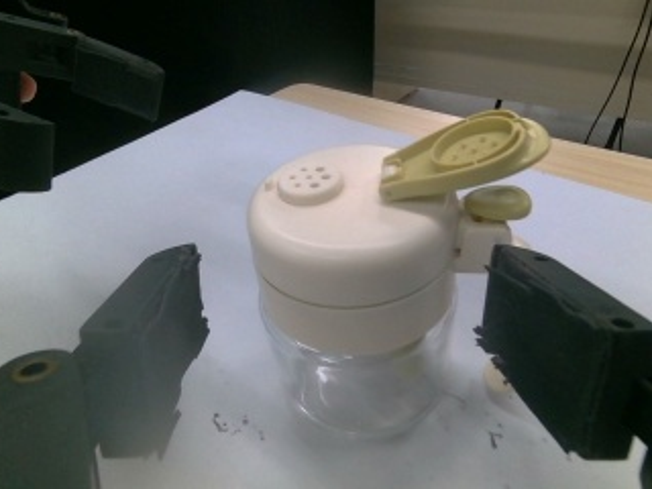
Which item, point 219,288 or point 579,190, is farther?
point 579,190

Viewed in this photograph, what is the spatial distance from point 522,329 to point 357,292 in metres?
0.064

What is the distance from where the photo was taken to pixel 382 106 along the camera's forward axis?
0.542 m

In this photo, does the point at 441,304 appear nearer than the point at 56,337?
Yes

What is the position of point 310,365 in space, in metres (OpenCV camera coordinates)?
(-0.006, 0.048, 0.176)

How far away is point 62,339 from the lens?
27.3 centimetres

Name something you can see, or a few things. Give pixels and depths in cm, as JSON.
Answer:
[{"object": "jar", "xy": [357, 306], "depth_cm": 14.6}]

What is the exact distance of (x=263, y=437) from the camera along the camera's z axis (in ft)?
0.696

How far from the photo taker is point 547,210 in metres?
0.325

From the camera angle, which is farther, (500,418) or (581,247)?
(581,247)

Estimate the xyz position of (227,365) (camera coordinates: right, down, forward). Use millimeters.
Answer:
(-56, 68, 246)

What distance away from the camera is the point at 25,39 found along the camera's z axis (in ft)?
0.559

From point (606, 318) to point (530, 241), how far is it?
0.252 metres

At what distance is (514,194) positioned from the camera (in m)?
0.153

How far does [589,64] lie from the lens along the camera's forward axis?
127.1 cm

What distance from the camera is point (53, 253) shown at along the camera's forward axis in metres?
0.346

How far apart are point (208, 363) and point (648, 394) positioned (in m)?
0.220

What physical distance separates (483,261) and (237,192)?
273 millimetres
